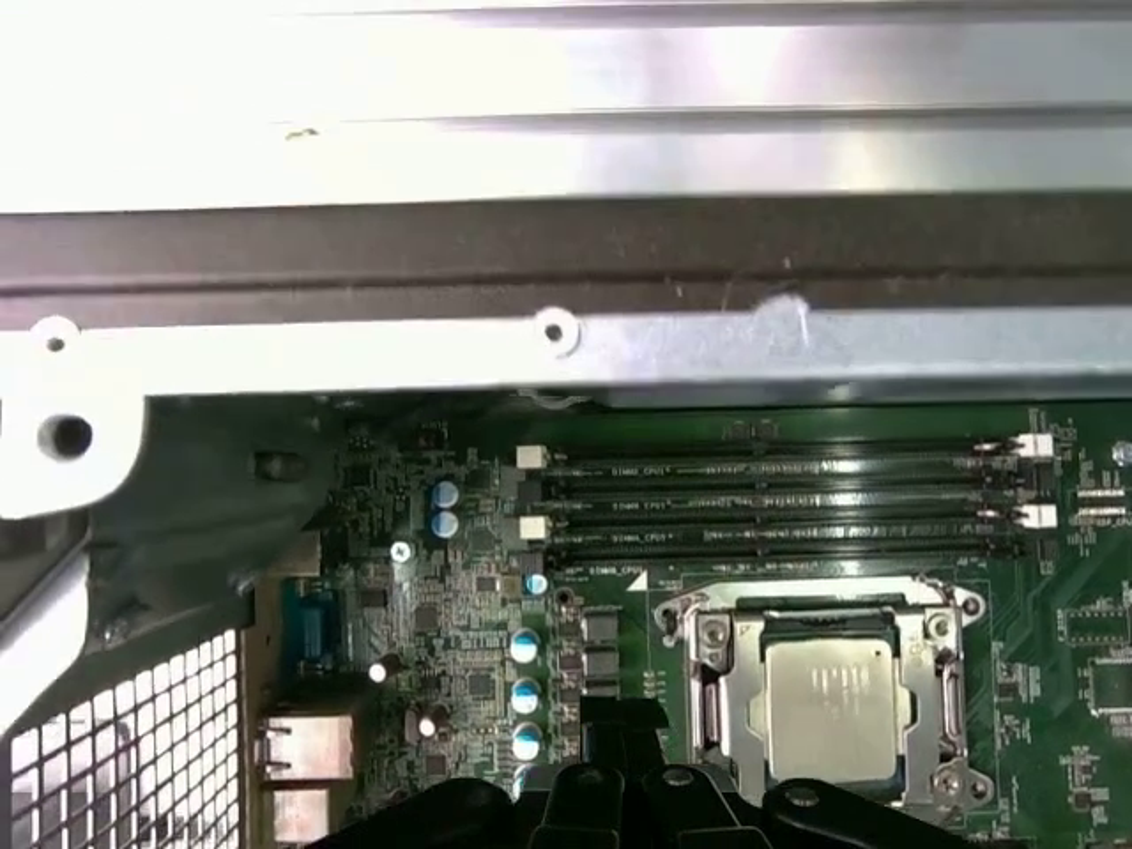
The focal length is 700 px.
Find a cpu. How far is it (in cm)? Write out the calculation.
Location: (833, 694)
Edges: (764, 711), (897, 711)
Size in the image = 897 - 764 = 133 px
Real size ≈ 4.0 cm
Depth = focal length * real size / size in the image = 700 * 4.0 / 133 = 21.1 cm
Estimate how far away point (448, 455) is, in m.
0.218
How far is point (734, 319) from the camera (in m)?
0.070
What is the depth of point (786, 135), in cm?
25.0
